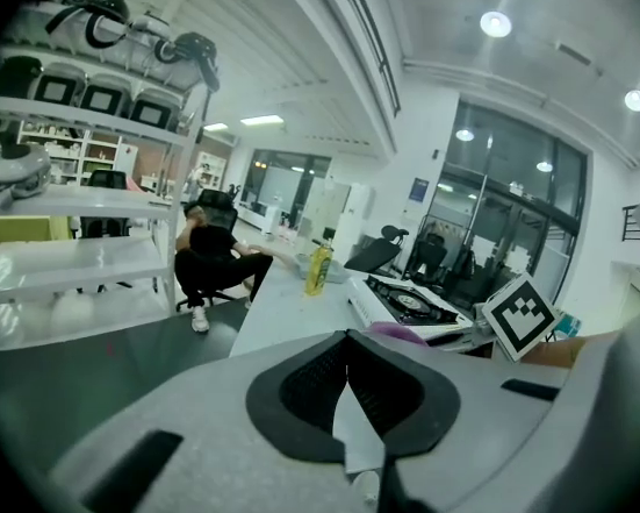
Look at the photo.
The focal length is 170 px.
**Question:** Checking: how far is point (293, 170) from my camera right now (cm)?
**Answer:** 466.2 cm

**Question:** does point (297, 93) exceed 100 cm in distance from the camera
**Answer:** Yes

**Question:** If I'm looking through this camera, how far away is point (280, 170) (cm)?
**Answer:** 490.0 cm

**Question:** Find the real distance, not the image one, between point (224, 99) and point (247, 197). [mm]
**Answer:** 3053 mm

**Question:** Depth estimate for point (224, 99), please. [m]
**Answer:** 2.633 m

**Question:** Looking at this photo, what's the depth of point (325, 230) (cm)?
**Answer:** 48.0 cm

